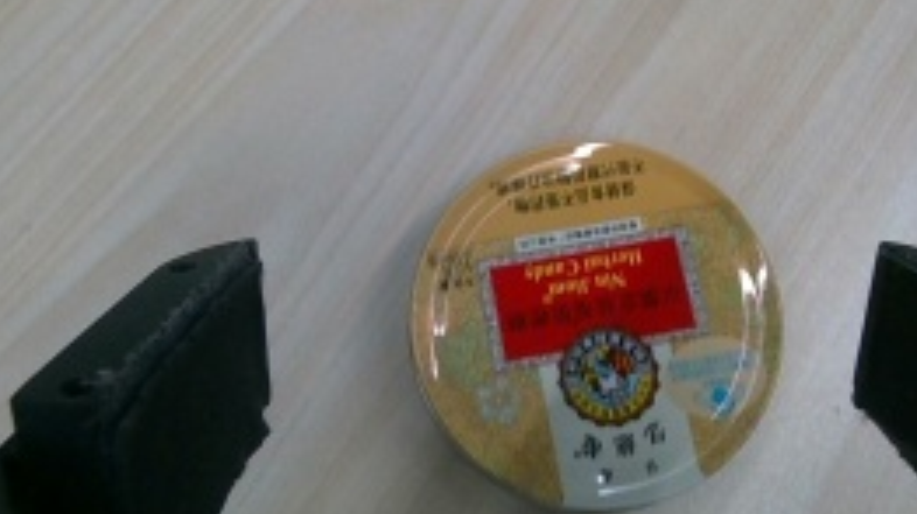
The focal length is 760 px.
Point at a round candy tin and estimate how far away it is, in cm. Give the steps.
Pixel: (596, 312)
Edge pixels: (411, 326), (778, 326)
Size in pixels = 778 - 411 = 367 px
Real size: about 6.9 cm
Distance from the camera = focal length * real size / size in pixels = 760 * 6.9 / 367 = 14.3 cm
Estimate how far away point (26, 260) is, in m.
0.168
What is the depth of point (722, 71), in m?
0.182
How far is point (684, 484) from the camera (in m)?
0.134
